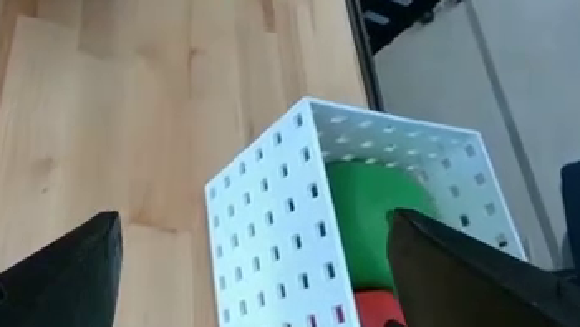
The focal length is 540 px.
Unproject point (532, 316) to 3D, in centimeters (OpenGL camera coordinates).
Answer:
(3.0, -1.9, -7.2)

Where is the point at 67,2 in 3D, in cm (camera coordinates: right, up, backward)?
(-16.4, 11.8, -37.1)

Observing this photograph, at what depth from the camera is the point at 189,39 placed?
1.400ft

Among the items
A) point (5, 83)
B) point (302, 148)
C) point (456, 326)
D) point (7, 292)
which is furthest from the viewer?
point (5, 83)

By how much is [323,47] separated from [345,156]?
0.659ft

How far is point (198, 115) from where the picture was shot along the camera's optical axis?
15.65 inches

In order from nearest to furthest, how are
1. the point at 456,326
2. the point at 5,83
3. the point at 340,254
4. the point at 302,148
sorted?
the point at 456,326 → the point at 340,254 → the point at 302,148 → the point at 5,83

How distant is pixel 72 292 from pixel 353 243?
0.858 ft

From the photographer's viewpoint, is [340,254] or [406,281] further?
[340,254]

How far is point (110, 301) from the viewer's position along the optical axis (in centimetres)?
9.4

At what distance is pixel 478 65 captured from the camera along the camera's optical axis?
2628 mm

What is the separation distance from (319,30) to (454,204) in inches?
9.21

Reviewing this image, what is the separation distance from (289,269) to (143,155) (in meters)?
0.133

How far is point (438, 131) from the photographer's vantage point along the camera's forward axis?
1.161 ft

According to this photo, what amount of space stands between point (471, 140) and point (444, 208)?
4.9 centimetres

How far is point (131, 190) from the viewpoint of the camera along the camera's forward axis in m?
0.340

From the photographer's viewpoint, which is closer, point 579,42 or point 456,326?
point 456,326

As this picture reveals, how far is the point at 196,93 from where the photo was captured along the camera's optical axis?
0.406 metres

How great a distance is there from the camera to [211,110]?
0.408 meters

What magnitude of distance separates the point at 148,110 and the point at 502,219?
0.242m

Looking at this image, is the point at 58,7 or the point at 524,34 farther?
the point at 524,34

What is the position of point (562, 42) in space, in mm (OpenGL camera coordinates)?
(1519, 688, -3237)

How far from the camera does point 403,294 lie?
0.346ft
